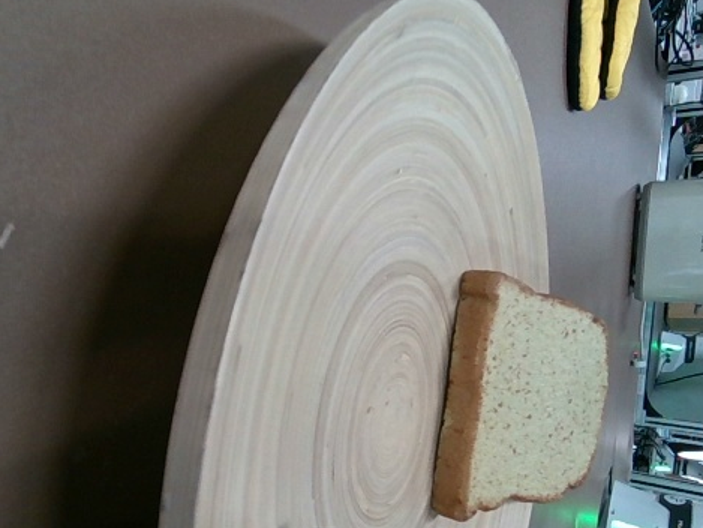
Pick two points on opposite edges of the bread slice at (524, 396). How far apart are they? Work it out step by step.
True size ~ 10.3 cm
Opposite edges: (511, 498), (539, 294)
Size in pixels = sqrt((539 - 511)**2 + (498 - 294)**2) = 206 px
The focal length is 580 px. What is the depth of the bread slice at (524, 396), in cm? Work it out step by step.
Depth = focal length * true size / size in pixels = 580 * 10.3 / 206 = 29.0 cm
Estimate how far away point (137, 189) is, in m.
0.137
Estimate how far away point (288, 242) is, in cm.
12.9
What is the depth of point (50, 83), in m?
0.116
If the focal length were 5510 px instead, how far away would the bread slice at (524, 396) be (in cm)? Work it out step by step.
Depth = focal length * true size / size in pixels = 5510 * 10.3 / 206 = 275.5 cm
